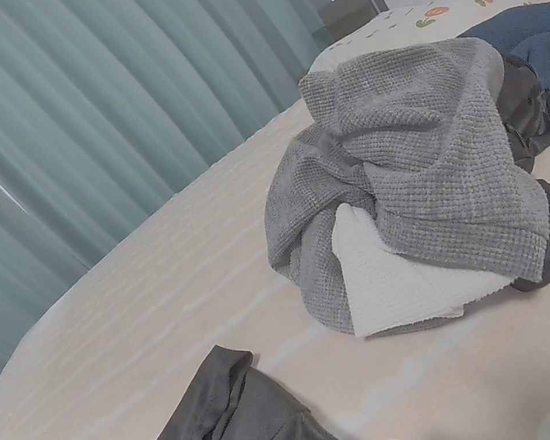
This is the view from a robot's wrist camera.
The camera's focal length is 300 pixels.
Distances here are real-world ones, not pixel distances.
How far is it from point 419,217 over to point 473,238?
2.7cm.
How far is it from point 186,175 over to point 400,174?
129.4cm.
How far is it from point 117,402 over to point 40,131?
133.6cm.
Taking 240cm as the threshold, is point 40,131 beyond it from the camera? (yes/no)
No.
